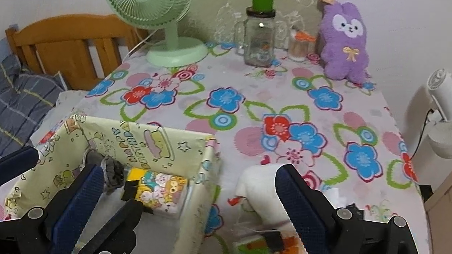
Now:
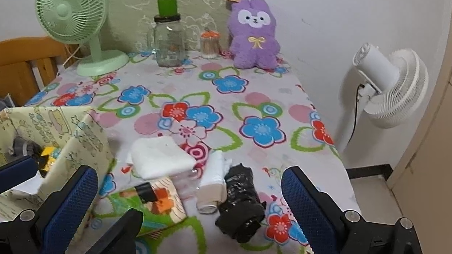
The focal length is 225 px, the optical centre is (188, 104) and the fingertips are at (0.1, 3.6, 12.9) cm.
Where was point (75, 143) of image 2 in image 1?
[202, 192]
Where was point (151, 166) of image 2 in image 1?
[277, 209]
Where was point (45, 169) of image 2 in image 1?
[137, 200]
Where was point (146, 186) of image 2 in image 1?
[275, 235]
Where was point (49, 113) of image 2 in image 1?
[145, 133]
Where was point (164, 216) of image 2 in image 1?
out of view
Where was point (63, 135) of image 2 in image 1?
[160, 159]
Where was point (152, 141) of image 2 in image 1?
[267, 171]
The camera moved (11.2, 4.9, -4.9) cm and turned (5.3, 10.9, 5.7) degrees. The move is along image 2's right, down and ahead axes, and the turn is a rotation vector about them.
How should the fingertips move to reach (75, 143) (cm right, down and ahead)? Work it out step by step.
In image 1: (202, 192)
Lens distortion: too large to triangulate
Depth by eye ≈ 22.2 cm
Right of the camera ≈ -12.5 cm
Down from the camera ≈ 4.4 cm
Offset = (right, down, depth) - fingertips = (-12.5, 4.4, 22.2) - (0.1, 3.6, 12.9) = (-12.6, 0.8, 9.3) cm
Would the fingertips close on that exact spot? no
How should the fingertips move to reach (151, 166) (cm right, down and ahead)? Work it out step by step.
In image 1: (277, 209)
Lens distortion: too large to triangulate
Depth by eye ≈ 26.8 cm
Right of the camera ≈ -4.7 cm
Down from the camera ≈ 7.8 cm
Offset = (right, down, depth) - fingertips = (-4.7, 7.8, 26.8) - (0.1, 3.6, 12.9) = (-4.8, 4.2, 13.9) cm
Would the fingertips close on that exact spot? no
